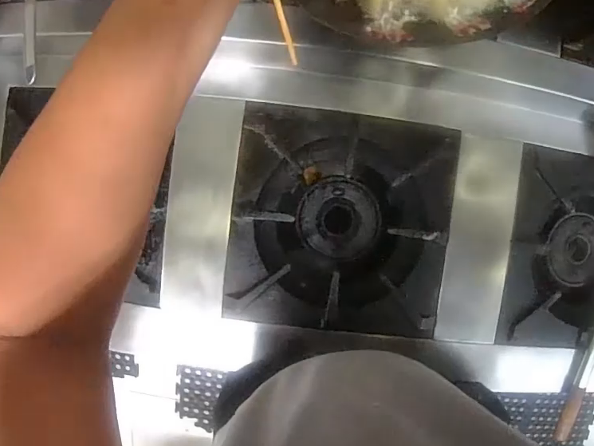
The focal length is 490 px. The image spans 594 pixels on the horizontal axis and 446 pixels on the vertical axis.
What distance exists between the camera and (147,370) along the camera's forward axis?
153.1 centimetres

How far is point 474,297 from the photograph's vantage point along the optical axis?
2.203 ft

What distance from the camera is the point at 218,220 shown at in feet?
2.246

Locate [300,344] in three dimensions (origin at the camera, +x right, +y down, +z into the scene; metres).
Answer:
(0.003, 0.176, 0.697)

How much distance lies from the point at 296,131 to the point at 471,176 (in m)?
0.254

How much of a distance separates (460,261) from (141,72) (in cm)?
56.2

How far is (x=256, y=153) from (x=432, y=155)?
0.797 feet

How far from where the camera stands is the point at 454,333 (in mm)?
676

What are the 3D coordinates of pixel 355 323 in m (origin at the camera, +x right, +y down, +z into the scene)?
(0.081, 0.142, 0.678)

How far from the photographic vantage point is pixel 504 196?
663mm

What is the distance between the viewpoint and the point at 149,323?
148.5 centimetres

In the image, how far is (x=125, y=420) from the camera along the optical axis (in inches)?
61.44

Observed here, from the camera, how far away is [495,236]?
670 millimetres

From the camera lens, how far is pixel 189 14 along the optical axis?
0.240 meters

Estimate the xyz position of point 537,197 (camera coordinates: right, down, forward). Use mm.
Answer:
(355, -40, 665)
